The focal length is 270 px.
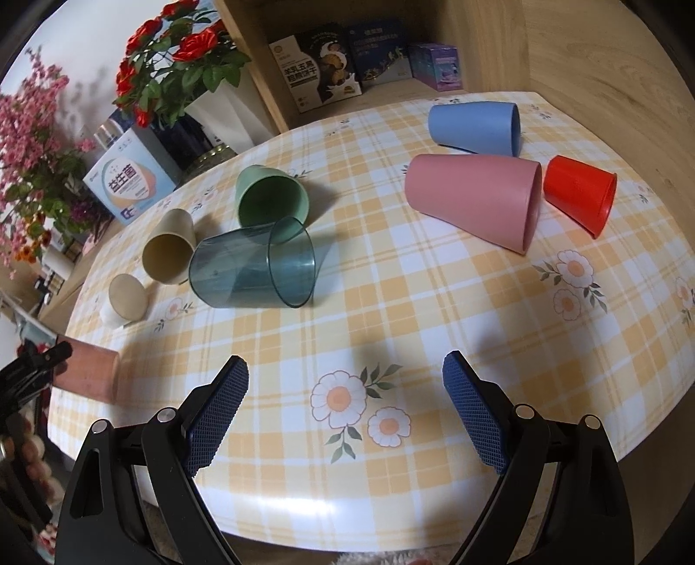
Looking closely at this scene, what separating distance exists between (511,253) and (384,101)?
505mm

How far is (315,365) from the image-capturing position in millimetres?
186

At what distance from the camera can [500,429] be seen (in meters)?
0.062

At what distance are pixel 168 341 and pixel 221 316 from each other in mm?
82

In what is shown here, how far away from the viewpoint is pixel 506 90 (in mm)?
367

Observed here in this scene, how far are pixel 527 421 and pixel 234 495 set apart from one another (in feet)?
0.639

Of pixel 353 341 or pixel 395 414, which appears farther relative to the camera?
pixel 353 341

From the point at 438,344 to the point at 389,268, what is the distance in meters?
0.075

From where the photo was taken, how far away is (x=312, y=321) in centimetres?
20.7

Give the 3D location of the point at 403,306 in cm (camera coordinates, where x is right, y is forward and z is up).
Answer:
(4.4, 19.1, -1.3)

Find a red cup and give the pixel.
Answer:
[580, 196]

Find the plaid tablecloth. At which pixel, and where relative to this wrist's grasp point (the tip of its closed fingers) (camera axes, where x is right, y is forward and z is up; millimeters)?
[391,283], offset (36, 76, 41)

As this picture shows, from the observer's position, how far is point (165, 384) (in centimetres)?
21.6

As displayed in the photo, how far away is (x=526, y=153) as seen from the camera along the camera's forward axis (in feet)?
0.811

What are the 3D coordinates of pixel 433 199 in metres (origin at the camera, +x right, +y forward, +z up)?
(0.072, 0.197, 0.071)

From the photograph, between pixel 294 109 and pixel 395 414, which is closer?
pixel 395 414

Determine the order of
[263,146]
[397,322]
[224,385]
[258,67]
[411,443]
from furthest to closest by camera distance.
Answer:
1. [263,146]
2. [258,67]
3. [397,322]
4. [411,443]
5. [224,385]

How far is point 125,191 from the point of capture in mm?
550

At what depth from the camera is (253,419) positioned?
0.175 meters
